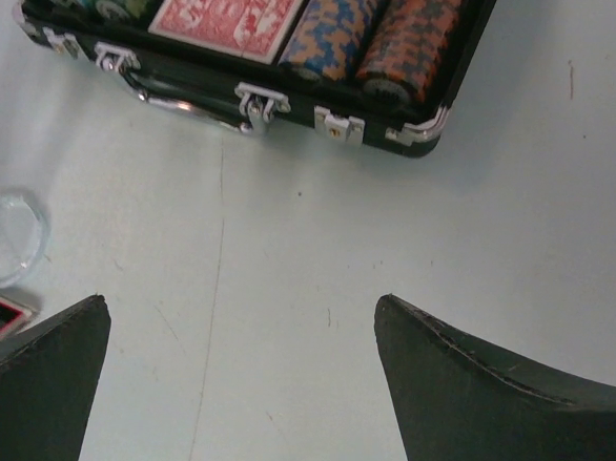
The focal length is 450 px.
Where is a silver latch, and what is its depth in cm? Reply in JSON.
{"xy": [341, 128], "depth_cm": 24.0}
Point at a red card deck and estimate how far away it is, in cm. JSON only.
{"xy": [235, 26], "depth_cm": 28.1}
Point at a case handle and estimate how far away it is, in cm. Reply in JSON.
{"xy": [264, 102], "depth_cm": 25.6}
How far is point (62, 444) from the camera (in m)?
0.112
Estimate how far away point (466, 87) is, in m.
0.269
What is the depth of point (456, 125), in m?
0.264
